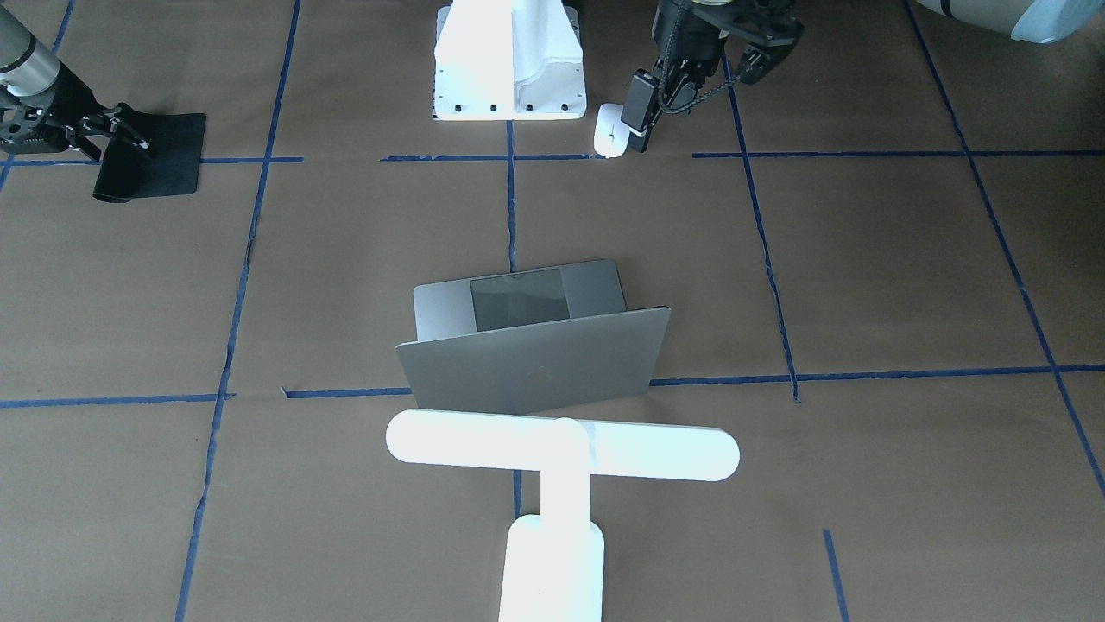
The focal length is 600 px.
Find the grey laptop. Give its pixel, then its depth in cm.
(553, 339), 66.5 cm
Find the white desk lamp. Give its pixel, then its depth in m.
(553, 563), 0.422 m
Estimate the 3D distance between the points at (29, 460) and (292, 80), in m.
0.692
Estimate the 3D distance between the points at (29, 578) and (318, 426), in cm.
36.2
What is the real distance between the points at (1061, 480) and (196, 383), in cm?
118.9
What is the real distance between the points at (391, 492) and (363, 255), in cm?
36.1
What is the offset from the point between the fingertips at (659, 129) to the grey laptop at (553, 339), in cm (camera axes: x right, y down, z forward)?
-12.3, 24.4, -3.1
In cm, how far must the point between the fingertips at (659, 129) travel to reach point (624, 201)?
27.8
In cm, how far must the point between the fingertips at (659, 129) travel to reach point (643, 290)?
27.8
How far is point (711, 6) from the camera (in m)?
0.537
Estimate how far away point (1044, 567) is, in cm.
76.9
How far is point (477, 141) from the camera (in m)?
1.012
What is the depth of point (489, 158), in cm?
99.8
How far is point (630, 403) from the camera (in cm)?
83.4
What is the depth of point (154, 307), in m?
0.858
